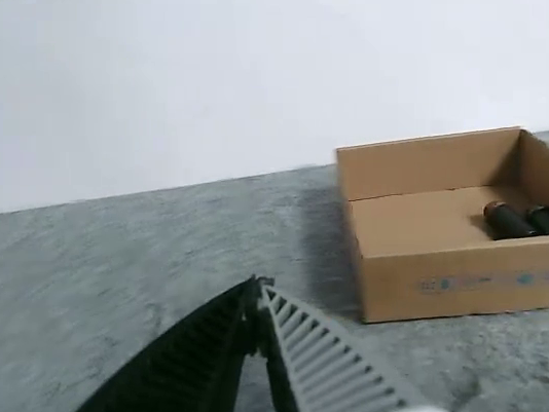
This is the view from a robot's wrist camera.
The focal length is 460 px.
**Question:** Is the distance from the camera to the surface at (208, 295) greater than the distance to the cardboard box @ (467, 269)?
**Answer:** yes

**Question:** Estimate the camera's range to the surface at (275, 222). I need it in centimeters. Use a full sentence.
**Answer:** From the viewpoint of this photo, the surface at (275, 222) is 39.5 cm away.

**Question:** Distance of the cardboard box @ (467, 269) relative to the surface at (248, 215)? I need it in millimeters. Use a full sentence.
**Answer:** The segment joining the surface at (248, 215) and the cardboard box @ (467, 269) has a length of 205 mm.

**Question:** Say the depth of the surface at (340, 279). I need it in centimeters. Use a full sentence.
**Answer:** The surface at (340, 279) lies at roughly 32.0 cm from the camera.

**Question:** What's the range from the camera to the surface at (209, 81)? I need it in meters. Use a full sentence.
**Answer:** Measured from the camera, the surface at (209, 81) is 0.436 m away.

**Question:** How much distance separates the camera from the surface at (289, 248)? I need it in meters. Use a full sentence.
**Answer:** Looking through the camera, the surface at (289, 248) is about 0.360 m away.

